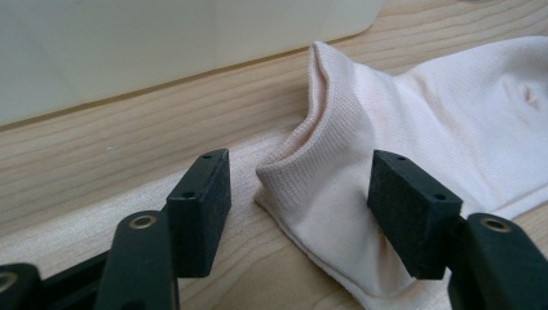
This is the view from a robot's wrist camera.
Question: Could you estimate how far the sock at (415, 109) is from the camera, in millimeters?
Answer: 134 mm, roughly.

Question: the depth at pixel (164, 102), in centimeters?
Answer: 12.6 cm or so.

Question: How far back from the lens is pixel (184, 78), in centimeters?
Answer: Roughly 13.3 cm from the viewpoint.

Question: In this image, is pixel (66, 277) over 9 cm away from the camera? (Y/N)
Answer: N

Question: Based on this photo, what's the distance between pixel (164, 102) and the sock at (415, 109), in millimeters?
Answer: Around 117 mm, point to point.

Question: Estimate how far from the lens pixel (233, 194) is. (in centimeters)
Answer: Looks like 11.1 cm.

